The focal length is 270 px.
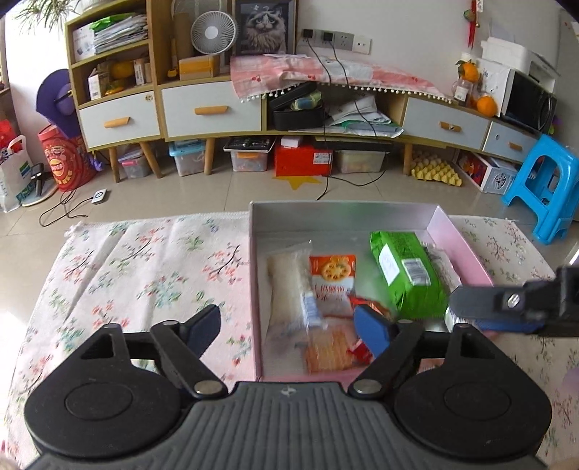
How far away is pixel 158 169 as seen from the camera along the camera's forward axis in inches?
39.90

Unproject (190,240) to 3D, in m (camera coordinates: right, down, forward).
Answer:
(-0.113, -0.006, 0.305)

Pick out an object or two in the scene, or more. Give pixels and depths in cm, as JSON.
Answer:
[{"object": "pink box", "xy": [466, 246], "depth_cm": 26.6}, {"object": "green packet", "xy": [405, 275], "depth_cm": 22.9}, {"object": "flowered cloth", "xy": [145, 260], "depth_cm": 28.2}]

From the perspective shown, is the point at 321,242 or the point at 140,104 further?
the point at 140,104

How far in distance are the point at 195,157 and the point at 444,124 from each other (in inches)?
40.84

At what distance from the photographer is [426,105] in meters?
0.842

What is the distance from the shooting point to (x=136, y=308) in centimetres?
23.6

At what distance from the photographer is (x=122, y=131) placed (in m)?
0.837

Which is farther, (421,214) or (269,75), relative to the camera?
(269,75)

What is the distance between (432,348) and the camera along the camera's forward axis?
0.079 meters

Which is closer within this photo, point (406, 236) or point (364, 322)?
point (364, 322)

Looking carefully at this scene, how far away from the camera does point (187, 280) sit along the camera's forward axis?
0.873 ft

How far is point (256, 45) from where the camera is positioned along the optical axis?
0.877 m

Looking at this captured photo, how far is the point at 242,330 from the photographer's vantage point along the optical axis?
0.757 ft

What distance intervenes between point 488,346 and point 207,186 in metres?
1.035

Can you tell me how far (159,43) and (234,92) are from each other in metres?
0.357

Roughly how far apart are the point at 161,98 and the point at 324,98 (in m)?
0.608

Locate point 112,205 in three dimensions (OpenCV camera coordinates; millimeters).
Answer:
(-694, -162, 904)
